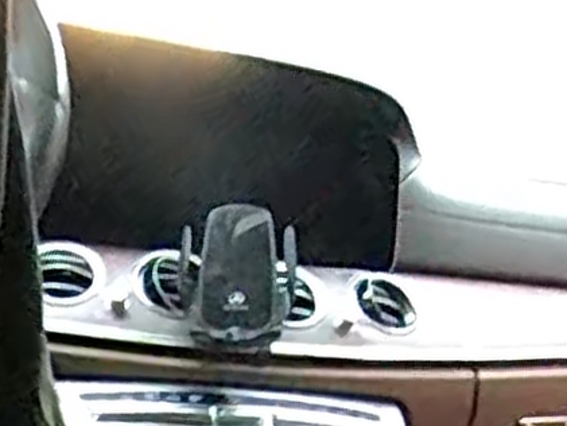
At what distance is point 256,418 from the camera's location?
801mm

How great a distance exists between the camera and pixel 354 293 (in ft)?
3.02

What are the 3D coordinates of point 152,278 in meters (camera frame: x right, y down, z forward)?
(-0.106, 0.053, 0.854)

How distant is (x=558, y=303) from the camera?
1.03 metres

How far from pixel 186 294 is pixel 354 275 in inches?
7.02

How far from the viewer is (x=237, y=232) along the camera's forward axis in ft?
2.82

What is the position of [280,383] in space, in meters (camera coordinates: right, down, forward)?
(-0.002, 0.132, 0.817)

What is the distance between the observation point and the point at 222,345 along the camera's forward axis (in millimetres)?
798

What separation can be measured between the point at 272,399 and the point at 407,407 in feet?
0.47

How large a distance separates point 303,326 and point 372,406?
0.09 m

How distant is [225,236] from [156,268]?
0.06 m

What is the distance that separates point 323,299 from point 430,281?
125 mm

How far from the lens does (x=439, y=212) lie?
3.415 feet

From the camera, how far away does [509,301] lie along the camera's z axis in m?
1.03

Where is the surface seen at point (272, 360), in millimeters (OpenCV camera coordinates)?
(-8, 116, 830)

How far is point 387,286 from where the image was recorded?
94.0 cm

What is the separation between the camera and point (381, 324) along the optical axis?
36.10 inches

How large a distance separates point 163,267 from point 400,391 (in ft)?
0.74
